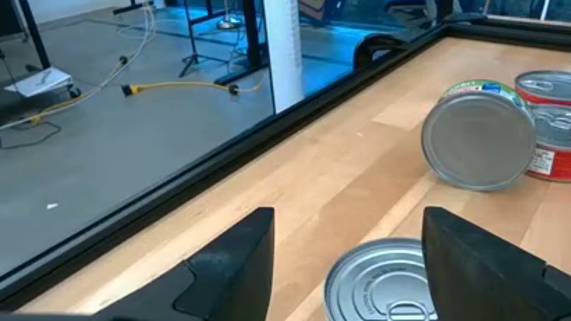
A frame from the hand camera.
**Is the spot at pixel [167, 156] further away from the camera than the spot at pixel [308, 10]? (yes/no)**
no

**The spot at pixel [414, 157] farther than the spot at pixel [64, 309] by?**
0.4 ft

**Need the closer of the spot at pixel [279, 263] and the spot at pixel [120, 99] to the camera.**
the spot at pixel [279, 263]

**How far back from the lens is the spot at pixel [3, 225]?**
6.5 ft

